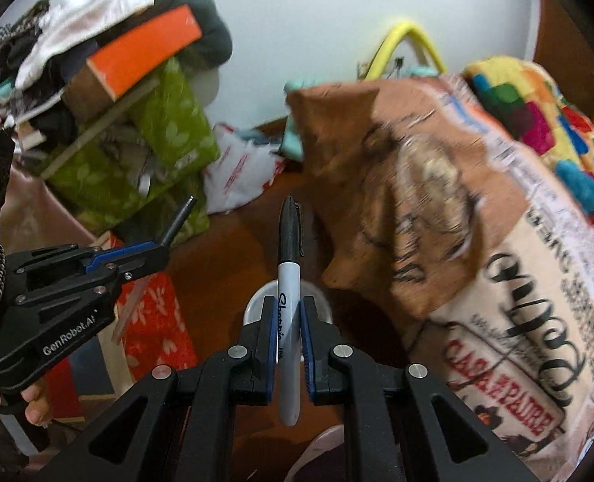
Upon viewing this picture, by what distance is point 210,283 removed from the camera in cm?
74.8

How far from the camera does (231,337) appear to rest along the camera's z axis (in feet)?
2.155

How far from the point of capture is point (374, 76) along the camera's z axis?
89.6 centimetres

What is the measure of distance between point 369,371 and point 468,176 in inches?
13.25

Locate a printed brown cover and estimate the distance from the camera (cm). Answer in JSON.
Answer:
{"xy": [429, 205], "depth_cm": 26.7}

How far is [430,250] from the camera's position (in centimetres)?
27.9

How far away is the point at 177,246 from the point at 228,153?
0.393 metres

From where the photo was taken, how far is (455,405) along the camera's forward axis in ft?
0.154

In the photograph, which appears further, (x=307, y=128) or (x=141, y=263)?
(x=307, y=128)

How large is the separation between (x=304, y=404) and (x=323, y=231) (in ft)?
1.756

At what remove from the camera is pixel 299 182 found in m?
0.911

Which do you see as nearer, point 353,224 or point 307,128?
point 353,224

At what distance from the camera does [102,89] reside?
0.216 m

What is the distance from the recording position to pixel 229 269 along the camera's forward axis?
0.765 m

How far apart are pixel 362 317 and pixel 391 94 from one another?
0.560m

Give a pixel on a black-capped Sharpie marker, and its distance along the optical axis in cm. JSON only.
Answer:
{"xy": [289, 276], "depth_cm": 12.2}

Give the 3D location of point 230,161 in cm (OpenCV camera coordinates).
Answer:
(-21.9, -26.9, 76.2)

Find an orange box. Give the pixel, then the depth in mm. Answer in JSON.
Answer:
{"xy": [141, 63], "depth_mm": 256}

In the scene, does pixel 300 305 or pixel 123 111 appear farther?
pixel 123 111

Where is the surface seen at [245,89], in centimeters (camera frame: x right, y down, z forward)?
(-20.3, -62.9, 84.6)
